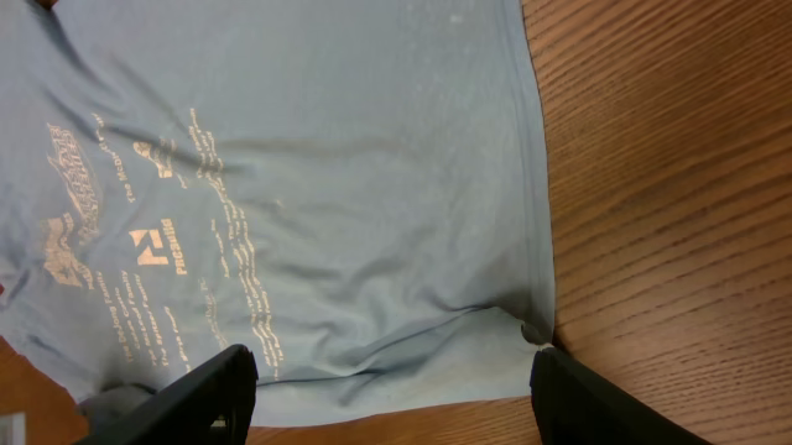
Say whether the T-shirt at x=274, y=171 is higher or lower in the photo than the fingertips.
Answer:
Higher.
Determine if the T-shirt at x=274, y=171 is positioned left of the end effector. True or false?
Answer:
true
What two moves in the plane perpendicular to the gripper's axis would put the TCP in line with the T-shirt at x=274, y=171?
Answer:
Left 9.4 centimeters, down 2.4 centimeters.
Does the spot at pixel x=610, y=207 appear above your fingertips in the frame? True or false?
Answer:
True.
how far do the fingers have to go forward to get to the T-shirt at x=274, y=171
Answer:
About 23.0 centimeters.
